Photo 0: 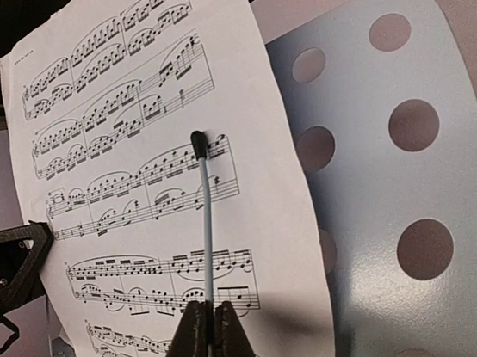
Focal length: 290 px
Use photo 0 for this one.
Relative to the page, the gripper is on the right.
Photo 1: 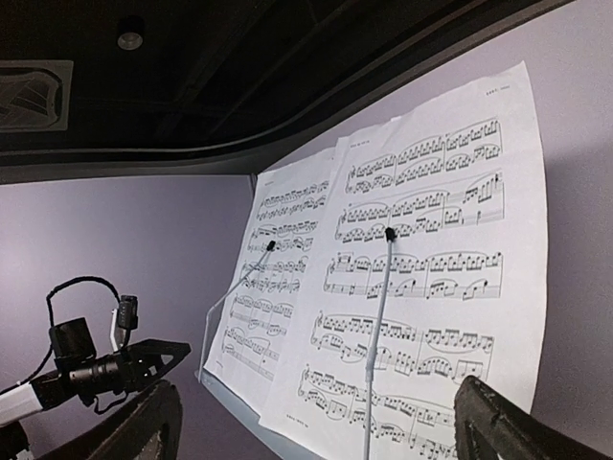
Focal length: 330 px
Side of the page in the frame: right.
